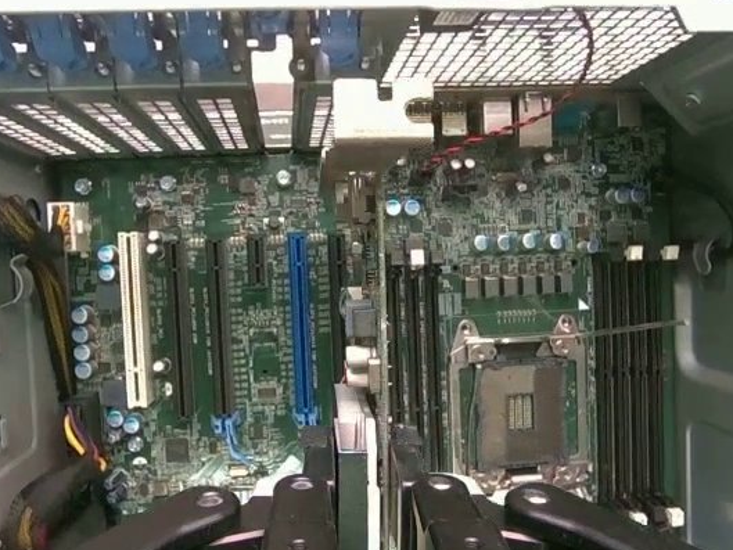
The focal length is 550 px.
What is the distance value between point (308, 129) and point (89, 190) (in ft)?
0.39

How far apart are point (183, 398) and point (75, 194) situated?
115mm

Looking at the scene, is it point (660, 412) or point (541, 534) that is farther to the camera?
point (660, 412)

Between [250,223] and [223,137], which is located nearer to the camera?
[223,137]

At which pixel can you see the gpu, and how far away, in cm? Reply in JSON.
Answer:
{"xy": [358, 484], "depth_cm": 12.9}

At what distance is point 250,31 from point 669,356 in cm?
27.6

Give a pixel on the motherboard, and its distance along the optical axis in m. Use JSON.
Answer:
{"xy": [258, 353], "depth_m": 0.277}

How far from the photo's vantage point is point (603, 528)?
3.67 inches

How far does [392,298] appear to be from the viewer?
281mm

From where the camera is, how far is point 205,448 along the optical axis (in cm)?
27.4

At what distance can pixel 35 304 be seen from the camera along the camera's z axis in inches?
9.53

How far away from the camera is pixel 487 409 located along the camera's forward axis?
0.29m

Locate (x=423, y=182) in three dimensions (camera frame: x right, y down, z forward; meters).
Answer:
(0.029, -0.048, 0.286)

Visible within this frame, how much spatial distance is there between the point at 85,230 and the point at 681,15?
243 millimetres

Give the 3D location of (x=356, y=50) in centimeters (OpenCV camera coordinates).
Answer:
(-0.3, -6.8, 16.4)

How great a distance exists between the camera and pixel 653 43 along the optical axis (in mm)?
209

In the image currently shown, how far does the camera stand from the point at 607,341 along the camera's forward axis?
29.8 centimetres

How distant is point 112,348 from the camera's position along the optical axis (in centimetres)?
26.7
